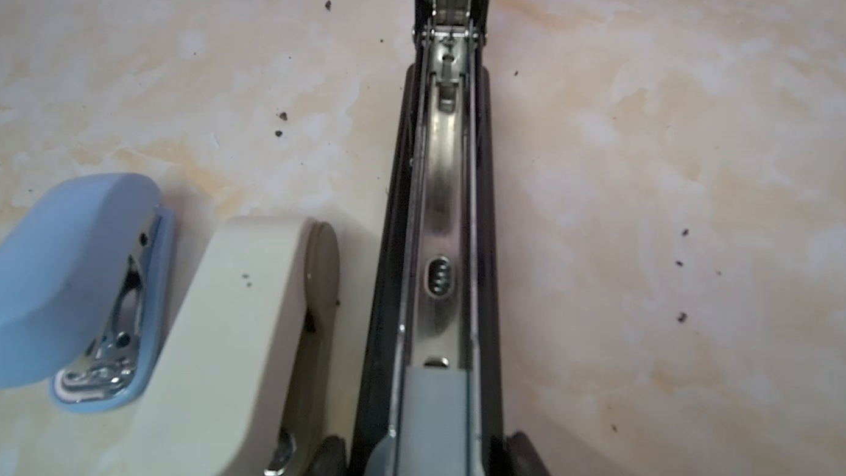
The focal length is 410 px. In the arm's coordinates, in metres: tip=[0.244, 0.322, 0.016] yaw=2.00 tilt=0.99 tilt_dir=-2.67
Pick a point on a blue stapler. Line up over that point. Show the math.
Blue stapler: pixel (56, 311)
Where the gripper would land: (416, 457)
Error right in the image: about -0.079 m
Error up in the image: about 0.027 m
Image right, in the arm's axes = (cos(yaw), sin(yaw)) = (cos(2.00), sin(2.00)) = (-0.416, 0.909)
Image up, in the arm's axes = (-sin(yaw), cos(yaw)) = (-0.909, -0.416)
Move = error right * image right + error up * image up = -0.079 * (-0.416, 0.909) + 0.027 * (-0.909, -0.416) = (0.008, -0.083) m
Target = tip + move = (0.244, 0.322) + (0.008, -0.083) = (0.252, 0.239) m
Distance to move = sqrt(0.008^2 + (-0.083)^2) = 0.083 m
Already lined up (within 0.02 m)? 0.083 >= 0.02, so no
